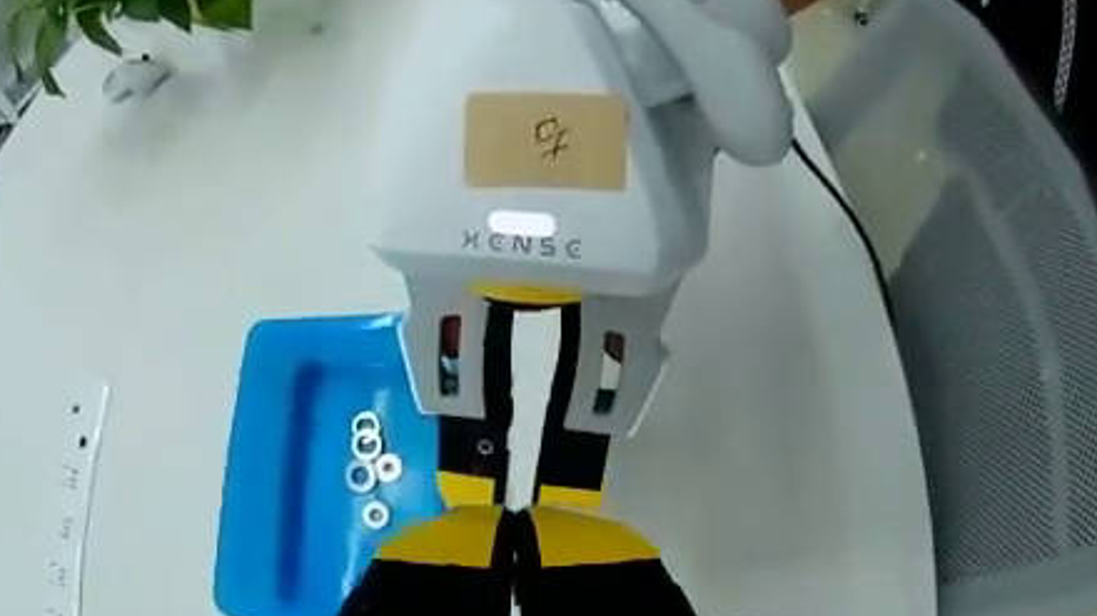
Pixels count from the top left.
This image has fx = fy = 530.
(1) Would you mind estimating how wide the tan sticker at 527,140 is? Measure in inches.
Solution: 0.6 in, roughly.
